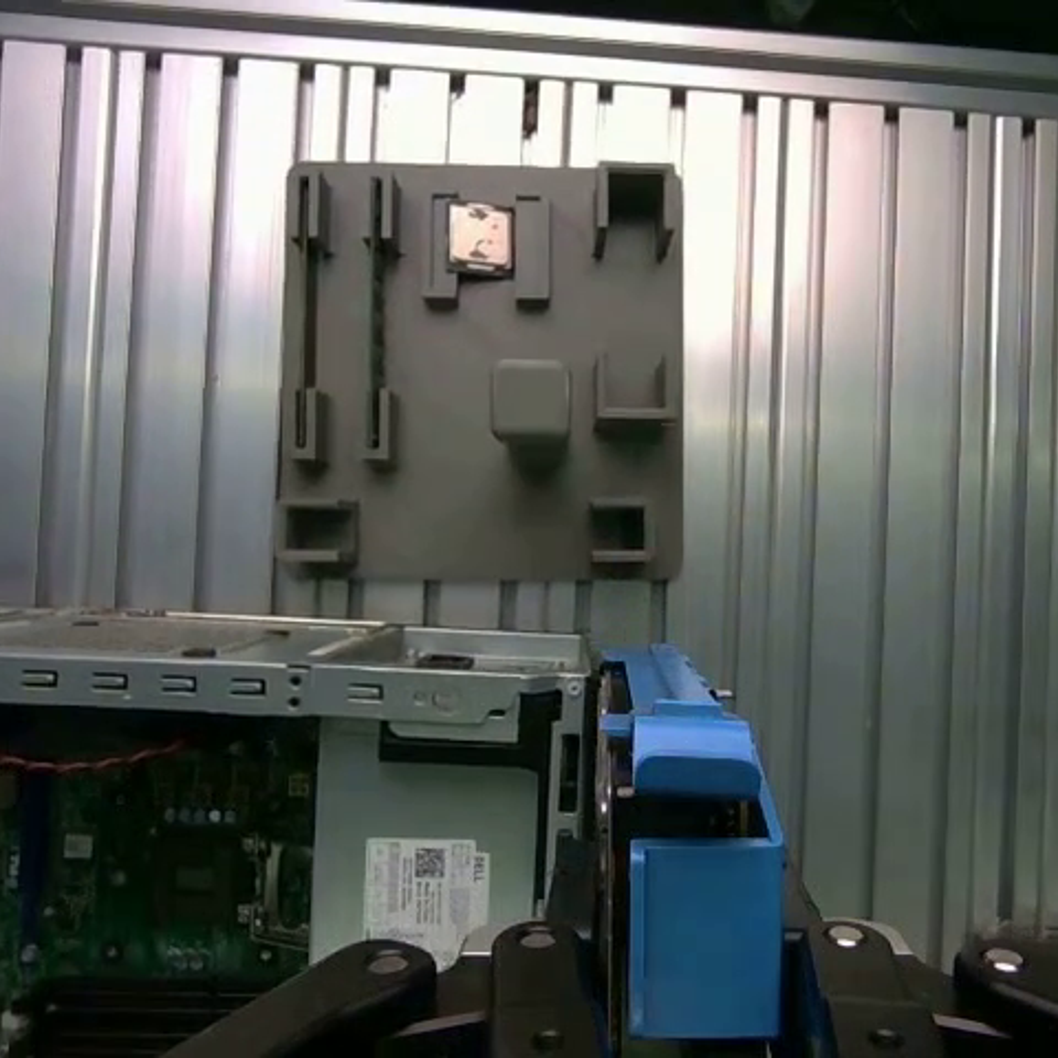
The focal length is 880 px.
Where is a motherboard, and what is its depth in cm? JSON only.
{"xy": [137, 860], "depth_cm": 42.8}
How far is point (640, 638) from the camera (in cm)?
46.4
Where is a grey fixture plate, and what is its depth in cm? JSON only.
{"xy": [461, 461], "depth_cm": 45.3}
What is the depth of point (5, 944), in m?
0.42
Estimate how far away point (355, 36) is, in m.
0.46
